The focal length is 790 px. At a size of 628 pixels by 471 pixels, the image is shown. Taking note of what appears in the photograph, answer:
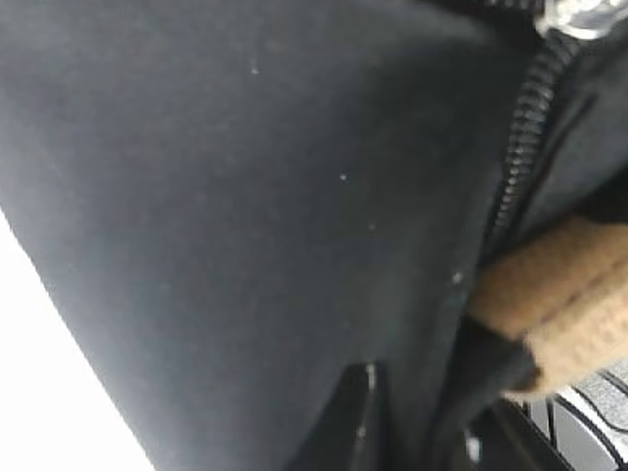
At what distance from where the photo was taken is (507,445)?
0.096 m

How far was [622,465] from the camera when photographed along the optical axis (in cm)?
55.0

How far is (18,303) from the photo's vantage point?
29.4 centimetres

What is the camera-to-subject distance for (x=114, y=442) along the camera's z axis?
1.021ft

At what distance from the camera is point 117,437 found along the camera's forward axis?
0.311m

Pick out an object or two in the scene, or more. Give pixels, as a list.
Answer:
- zipper [520,165]
